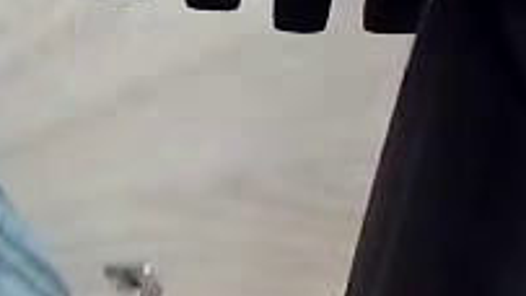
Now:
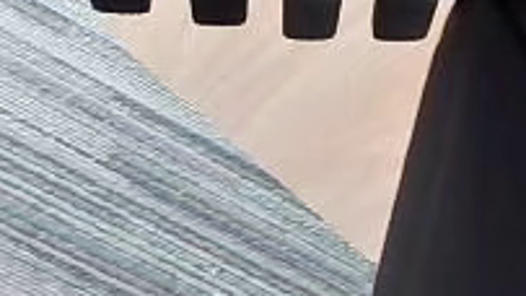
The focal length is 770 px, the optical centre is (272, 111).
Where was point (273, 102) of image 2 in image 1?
out of view
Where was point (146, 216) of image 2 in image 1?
out of view
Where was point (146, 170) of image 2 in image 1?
out of view
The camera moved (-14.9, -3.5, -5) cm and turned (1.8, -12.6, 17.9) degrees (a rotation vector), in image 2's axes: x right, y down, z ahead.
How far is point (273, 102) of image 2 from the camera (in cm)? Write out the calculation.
Same point in image 1: out of view, so can't triangulate
Depth ≈ 53.0 cm
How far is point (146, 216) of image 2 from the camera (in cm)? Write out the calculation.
Same point in image 1: out of view, so can't triangulate
Depth ≈ 63.3 cm
